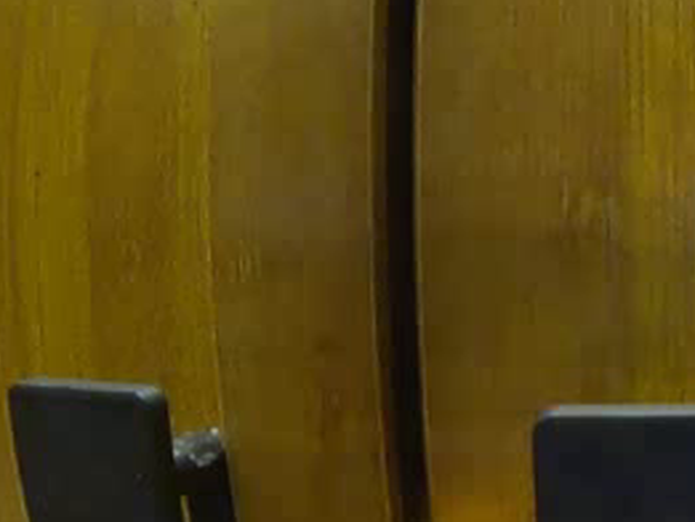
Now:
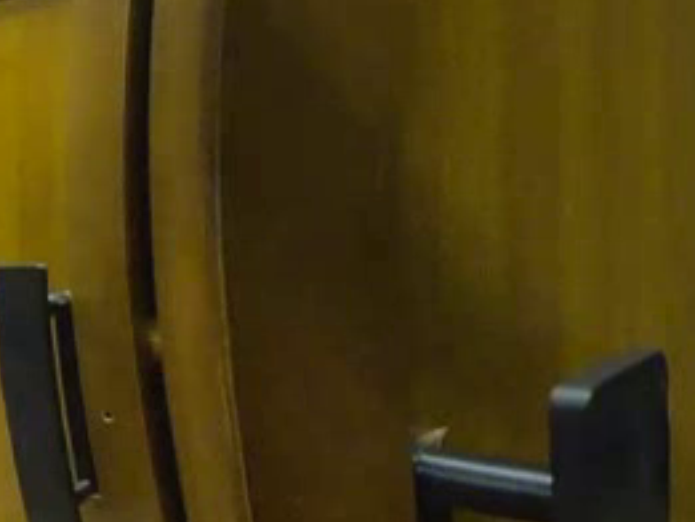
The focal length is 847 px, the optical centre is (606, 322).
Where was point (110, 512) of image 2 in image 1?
out of view
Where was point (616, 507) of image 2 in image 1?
on the gripper
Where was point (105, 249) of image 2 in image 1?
[318, 321]
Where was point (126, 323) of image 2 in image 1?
[372, 494]
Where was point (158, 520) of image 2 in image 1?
out of view
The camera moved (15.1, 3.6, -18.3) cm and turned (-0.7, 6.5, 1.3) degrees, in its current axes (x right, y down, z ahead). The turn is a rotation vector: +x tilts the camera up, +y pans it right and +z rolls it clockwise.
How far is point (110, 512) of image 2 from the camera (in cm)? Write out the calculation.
Same point in image 1: out of view, so can't triangulate
Depth ≈ 35.0 cm
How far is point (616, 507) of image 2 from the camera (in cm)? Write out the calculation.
Same point in image 1: it moves with the camera, so can't triangulate
Depth ≈ 11.5 cm
